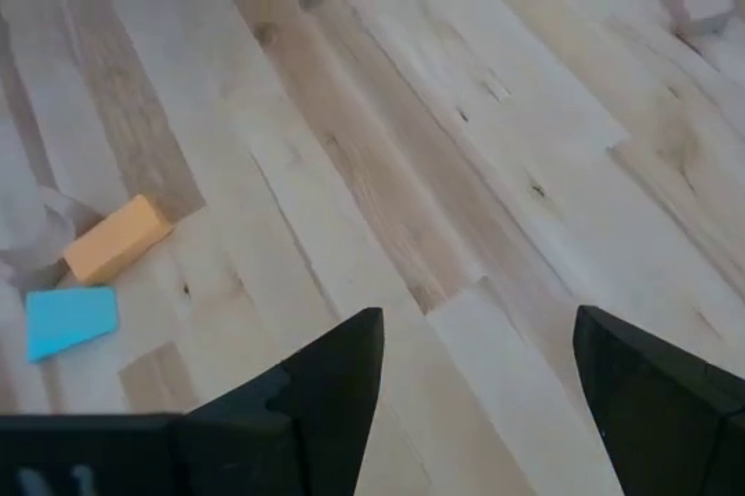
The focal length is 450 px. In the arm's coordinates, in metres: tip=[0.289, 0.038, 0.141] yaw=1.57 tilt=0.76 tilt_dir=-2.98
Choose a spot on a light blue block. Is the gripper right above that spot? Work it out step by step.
Light blue block: pixel (69, 314)
Where the gripper would land: (497, 388)
Gap right in the image ~ -0.254 m
Gap up in the image ~ 0.042 m
Image right, in the arm's axes = (cos(yaw), sin(yaw)) = (cos(1.57), sin(1.57)) = (0.001, 1.000)
Image up, in the arm's axes = (-sin(yaw), cos(yaw)) = (-1.000, 0.001)
Move = gap right * image right + gap up * image up = -0.254 * (0.001, 1.000) + 0.042 * (-1.000, 0.001) = (-0.042, -0.254) m
Goal = tip + move = (0.289, 0.038) + (-0.042, -0.254) = (0.247, -0.216) m
Length of the move = sqrt((-0.042)**2 + (-0.254)**2) = 0.257 m
Lined up (within 0.02 m)? 0.257 >= 0.02, so no
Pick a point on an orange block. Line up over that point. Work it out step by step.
Orange block: pixel (134, 228)
Where the gripper would land: (497, 388)
Gap right in the image ~ -0.227 m
Gap up in the image ~ 0.098 m
Image right, in the arm's axes = (cos(yaw), sin(yaw)) = (cos(1.57), sin(1.57)) = (0.001, 1.000)
Image up, in the arm's axes = (-sin(yaw), cos(yaw)) = (-1.000, 0.001)
Move = gap right * image right + gap up * image up = -0.227 * (0.001, 1.000) + 0.098 * (-1.000, 0.001) = (-0.098, -0.227) m
Goal = tip + move = (0.289, 0.038) + (-0.098, -0.227) = (0.191, -0.189) m
Length of the move = sqrt((-0.098)**2 + (-0.227)**2) = 0.247 m
Lined up already (within 0.02 m)? 0.247 >= 0.02, so no
